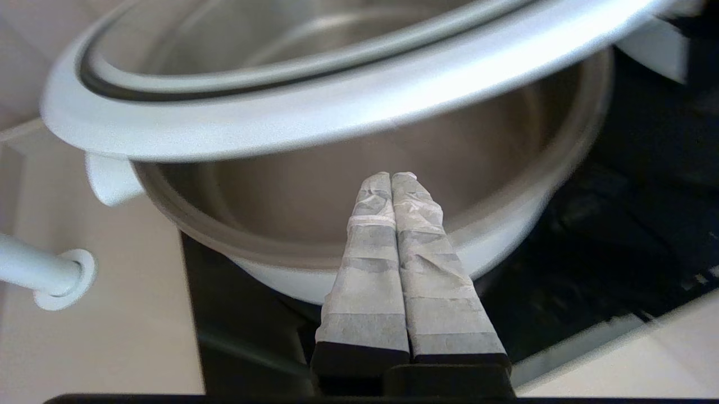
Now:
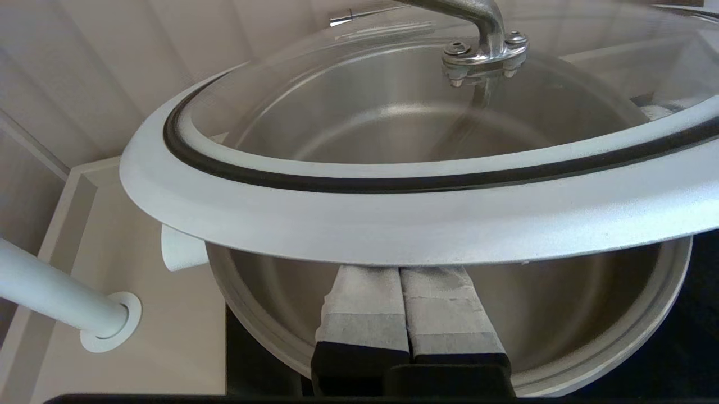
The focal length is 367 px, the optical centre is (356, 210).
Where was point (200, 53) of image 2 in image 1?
out of view
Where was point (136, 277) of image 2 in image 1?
[84, 234]
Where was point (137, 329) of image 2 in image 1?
[94, 283]
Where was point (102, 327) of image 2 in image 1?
[57, 286]
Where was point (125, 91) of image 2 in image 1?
[26, 39]
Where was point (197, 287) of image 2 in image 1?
[149, 231]
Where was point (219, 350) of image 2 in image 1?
[180, 285]
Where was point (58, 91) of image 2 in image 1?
out of view
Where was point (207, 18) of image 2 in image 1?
out of view
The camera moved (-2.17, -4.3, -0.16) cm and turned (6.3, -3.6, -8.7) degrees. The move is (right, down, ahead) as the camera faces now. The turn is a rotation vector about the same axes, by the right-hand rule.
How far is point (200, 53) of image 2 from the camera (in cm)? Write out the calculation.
Same point in image 1: out of view, so can't triangulate
Depth by eye: about 40.0 cm
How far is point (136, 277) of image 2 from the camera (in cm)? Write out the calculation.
Same point in image 1: (84, 234)
Lens distortion: small
With the camera's turn undone = (84, 234) rotated by (-6.3, 3.6, 8.7) degrees = (113, 234)
Shift in y = 234 - 277 = -43 px
Pixels from centre = 234 - 210 = 24 px
Depth = (focal length * move down - pixels from centre * move ahead) / shift = (367 * (-4.3) - 24 * (-0.16)) / (-43) = (-1578.1 - (-3.84)) / (-43) = -1574.26 / (-43) = 36.6 cm
